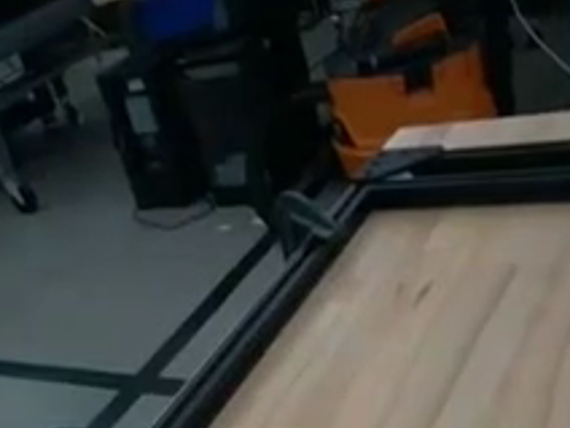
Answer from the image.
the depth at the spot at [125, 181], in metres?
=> 3.834 m
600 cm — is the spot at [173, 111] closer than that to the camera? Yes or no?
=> yes
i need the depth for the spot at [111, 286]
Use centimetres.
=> 288.8 cm
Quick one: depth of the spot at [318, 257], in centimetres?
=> 69.2 cm
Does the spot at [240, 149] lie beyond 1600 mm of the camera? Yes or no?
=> yes
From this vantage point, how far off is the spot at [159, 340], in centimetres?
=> 248.4 cm
